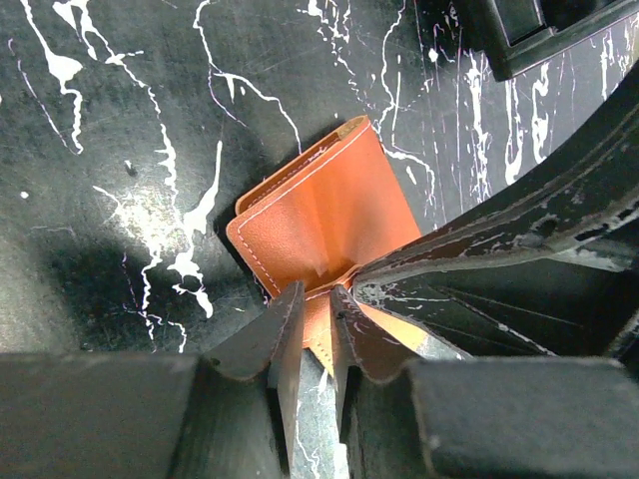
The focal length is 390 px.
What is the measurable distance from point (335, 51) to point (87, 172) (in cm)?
11.1

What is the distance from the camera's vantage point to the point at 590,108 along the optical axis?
31.9 cm

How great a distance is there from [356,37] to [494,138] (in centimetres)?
11.8

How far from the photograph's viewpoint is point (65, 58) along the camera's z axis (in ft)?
0.370

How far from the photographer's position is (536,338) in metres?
0.111

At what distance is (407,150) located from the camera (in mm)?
199

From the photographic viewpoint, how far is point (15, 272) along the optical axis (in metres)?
0.110

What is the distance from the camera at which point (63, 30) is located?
0.112 m

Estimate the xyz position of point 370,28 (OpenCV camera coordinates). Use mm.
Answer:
(23, -99, 178)

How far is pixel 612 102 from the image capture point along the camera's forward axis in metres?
0.093

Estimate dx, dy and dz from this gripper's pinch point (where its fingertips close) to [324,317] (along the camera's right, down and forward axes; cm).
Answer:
(0.4, 1.1, 0.9)

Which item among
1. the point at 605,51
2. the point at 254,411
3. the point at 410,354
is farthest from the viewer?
the point at 605,51

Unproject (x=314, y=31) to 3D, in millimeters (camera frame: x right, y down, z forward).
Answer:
(-3, -88, 160)

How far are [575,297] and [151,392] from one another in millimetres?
108

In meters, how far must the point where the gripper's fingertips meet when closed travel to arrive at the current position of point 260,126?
0.068

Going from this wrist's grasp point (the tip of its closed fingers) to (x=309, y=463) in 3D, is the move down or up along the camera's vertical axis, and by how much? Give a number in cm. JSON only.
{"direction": "down", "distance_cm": 8.3}

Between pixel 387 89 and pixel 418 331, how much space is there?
0.393ft

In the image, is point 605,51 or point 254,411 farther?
point 605,51

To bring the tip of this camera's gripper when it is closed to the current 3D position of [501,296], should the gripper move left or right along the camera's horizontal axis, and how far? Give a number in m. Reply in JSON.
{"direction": "right", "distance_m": 0.056}

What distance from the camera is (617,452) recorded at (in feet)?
0.097

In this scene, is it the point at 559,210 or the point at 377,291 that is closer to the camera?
the point at 559,210

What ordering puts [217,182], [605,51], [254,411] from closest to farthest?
[254,411], [217,182], [605,51]

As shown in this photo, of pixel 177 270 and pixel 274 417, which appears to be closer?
pixel 274 417

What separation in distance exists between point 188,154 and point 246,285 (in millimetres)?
54

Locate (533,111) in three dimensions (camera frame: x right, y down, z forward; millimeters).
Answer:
(147, -91, 267)

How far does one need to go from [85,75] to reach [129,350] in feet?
0.289

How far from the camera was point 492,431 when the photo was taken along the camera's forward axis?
1.19 inches
